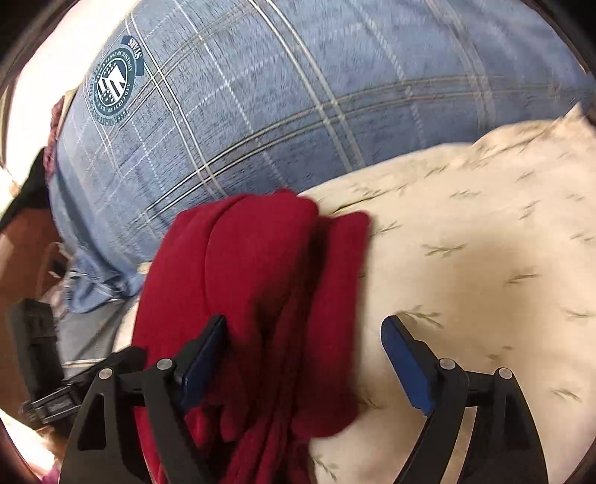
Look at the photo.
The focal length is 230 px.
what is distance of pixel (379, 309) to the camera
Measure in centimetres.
13 cm
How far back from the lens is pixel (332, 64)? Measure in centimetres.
15 cm
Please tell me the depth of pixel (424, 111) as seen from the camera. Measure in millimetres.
157 mm
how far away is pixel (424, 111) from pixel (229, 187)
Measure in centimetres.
22 cm
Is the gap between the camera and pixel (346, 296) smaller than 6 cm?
no
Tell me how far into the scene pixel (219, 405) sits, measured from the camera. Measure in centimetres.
9 cm
